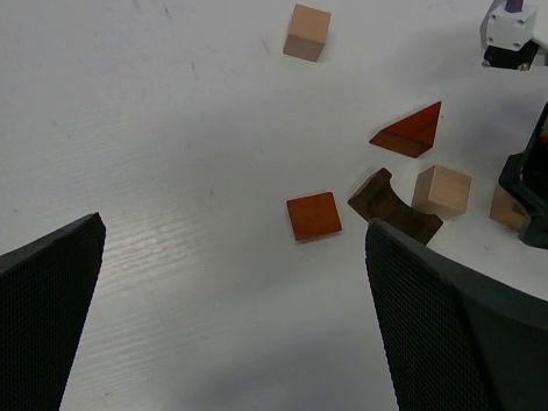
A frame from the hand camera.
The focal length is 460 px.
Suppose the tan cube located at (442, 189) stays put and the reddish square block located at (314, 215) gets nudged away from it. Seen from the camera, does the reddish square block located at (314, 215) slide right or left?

left

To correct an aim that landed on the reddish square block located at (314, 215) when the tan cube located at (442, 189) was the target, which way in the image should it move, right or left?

right

